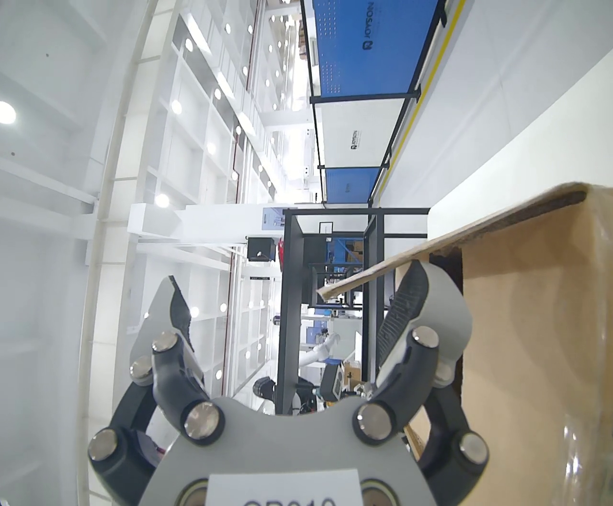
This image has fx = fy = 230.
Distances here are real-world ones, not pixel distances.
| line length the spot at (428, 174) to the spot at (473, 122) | 0.8 metres |
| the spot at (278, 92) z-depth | 5.9 metres |
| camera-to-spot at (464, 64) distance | 1.5 metres |
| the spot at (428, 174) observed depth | 2.2 metres |
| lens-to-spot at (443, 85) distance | 1.8 metres |
